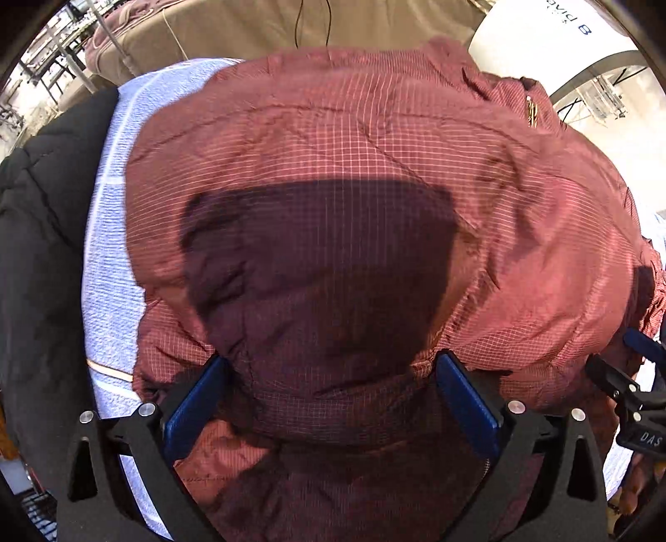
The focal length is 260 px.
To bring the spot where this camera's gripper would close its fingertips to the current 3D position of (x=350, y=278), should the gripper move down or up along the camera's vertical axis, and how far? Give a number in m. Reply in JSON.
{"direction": "up", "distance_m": 0.035}

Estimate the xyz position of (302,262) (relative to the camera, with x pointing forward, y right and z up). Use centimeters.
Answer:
(9.2, -1.1, 0.6)

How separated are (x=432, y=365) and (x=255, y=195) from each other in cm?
10.6

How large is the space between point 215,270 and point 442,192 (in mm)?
95

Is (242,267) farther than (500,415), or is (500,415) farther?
(242,267)

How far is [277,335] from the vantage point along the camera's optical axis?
3.85 inches

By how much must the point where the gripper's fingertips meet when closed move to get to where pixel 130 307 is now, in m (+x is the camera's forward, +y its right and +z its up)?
(0.010, -0.145, 0.015)

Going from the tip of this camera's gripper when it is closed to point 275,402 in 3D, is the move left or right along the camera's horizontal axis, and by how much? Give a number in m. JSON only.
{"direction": "left", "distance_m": 0.026}

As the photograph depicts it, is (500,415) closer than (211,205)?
Yes

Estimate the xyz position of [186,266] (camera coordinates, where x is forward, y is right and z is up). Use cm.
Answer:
(9.6, -6.2, 0.6)

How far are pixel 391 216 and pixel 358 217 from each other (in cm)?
1.2

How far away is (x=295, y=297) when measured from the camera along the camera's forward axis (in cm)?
9.4

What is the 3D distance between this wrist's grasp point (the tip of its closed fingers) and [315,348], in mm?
34

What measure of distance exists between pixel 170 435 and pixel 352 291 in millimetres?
81

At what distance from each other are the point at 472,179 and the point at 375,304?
0.215 feet

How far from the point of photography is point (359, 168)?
0.288 ft

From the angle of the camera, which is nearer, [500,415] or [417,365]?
[500,415]

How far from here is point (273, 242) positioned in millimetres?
93

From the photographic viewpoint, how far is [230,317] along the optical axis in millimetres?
100

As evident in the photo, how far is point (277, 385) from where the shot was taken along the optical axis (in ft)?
0.337

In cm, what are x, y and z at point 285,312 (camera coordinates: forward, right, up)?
(9.5, -1.8, -1.2)

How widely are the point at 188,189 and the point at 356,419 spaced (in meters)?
0.124

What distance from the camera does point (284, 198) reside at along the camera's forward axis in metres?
0.090

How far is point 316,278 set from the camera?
0.304ft

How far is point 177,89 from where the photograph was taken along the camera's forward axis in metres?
0.153
